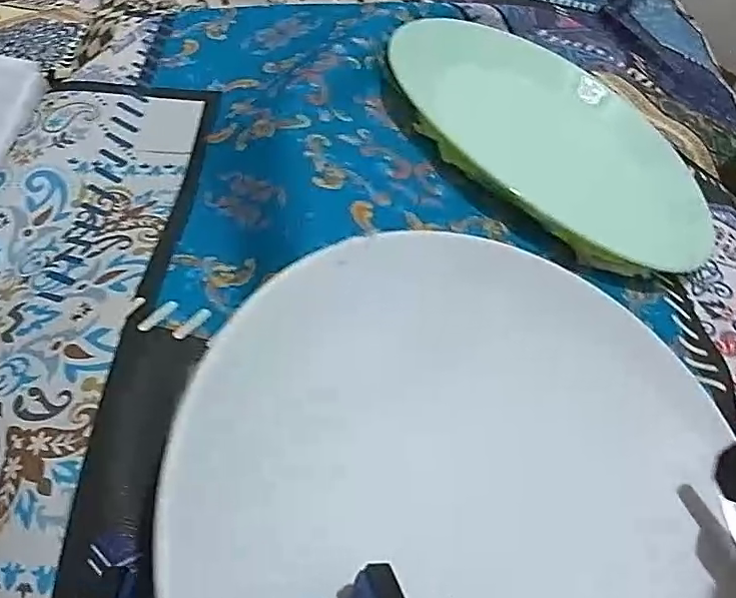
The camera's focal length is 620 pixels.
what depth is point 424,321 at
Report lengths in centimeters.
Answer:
About 16.3 centimeters.
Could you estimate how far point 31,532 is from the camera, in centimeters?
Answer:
About 12.2 centimeters.
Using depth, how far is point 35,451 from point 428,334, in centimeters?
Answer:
About 10.7 centimeters.
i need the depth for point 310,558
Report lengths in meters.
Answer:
About 0.113 meters.
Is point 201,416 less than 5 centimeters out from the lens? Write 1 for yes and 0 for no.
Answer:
0
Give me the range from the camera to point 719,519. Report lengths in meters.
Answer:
About 0.169 meters.
